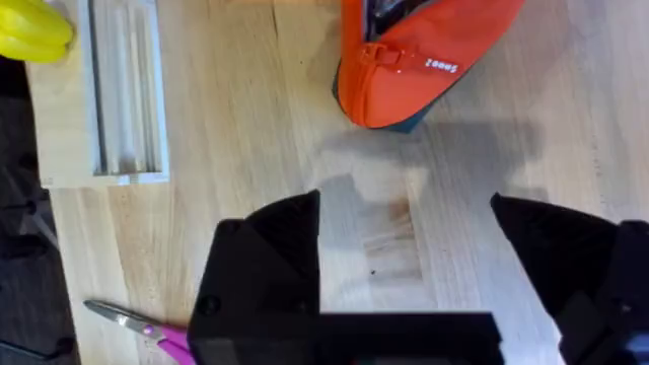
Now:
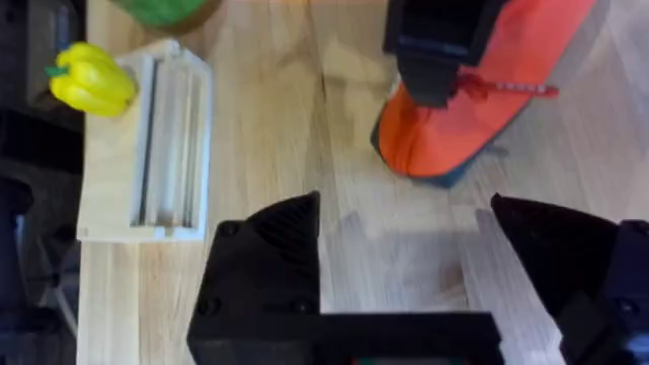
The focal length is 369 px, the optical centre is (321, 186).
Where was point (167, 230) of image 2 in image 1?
[132, 177]
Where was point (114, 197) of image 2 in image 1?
[72, 146]
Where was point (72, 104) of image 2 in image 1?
[6, 55]
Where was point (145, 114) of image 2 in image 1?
[88, 57]
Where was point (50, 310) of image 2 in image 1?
[33, 236]
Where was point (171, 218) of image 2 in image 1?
[134, 165]
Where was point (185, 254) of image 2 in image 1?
[153, 195]
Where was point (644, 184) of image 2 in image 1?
[569, 123]
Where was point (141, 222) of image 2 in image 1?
[104, 171]
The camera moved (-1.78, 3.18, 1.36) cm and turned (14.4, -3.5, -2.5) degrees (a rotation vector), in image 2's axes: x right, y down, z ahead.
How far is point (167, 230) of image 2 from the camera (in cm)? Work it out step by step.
In image 1: (132, 177)
Lens distortion: small
With the camera's turn undone = (132, 177) rotated by (-14.4, 3.5, 2.5) degrees = (154, 262)
Parallax in y = 262 - 230 = 32 px
Pixels from centre = 262 - 186 = 76 px
Depth = (focal length * move down - pixels from centre * move ahead) / parallax = (369 * 3.18 - 76 * 1.36) / 32 = (1173.42 - 103.36) / 32 = 1070.06 / 32 = 33.4 cm
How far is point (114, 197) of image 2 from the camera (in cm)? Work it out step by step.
In image 1: (72, 146)
Lens distortion: small
With the camera's turn undone = (72, 146) rotated by (-14.4, 3.5, 2.5) degrees = (103, 229)
Parallax in y = 229 - 197 = 32 px
Pixels from centre = 229 - 186 = 43 px
Depth = (focal length * move down - pixels from centre * move ahead) / parallax = (369 * 3.18 - 43 * 1.36) / 32 = (1173.42 - 58.48) / 32 = 1114.94 / 32 = 34.8 cm
